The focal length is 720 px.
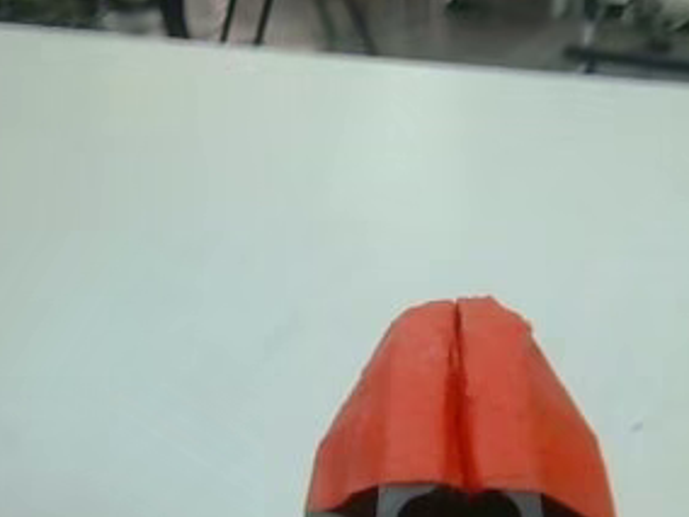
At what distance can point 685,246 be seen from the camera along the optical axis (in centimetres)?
35.4

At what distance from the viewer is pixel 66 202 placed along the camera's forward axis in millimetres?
462

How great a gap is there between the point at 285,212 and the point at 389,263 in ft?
0.285

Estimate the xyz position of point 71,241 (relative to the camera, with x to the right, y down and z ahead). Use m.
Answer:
(-0.143, -0.007, 0.419)

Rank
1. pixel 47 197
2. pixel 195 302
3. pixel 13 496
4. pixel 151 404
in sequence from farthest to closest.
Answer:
pixel 47 197 → pixel 195 302 → pixel 151 404 → pixel 13 496

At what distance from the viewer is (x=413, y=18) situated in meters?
3.276

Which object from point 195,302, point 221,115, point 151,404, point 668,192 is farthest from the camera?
point 221,115

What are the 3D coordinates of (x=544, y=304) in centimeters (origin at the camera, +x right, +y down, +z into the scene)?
(9.0, 2.0, 32.1)

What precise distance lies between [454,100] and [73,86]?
0.315m

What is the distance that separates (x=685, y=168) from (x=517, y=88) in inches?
7.13

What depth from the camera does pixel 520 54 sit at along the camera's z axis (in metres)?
2.743

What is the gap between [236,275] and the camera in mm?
370

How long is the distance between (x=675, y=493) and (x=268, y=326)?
0.611 feet

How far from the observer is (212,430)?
0.274 metres

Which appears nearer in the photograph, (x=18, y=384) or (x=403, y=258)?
(x=18, y=384)

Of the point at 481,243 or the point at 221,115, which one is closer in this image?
the point at 481,243

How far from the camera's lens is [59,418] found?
290mm

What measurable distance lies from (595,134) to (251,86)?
28.3 cm

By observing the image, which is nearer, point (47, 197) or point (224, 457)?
point (224, 457)

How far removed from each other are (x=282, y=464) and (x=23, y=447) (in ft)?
0.321

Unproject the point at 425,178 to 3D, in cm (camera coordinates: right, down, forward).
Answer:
(5.0, -4.8, 45.1)

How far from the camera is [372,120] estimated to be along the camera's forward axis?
0.547m

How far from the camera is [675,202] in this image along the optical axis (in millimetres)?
397
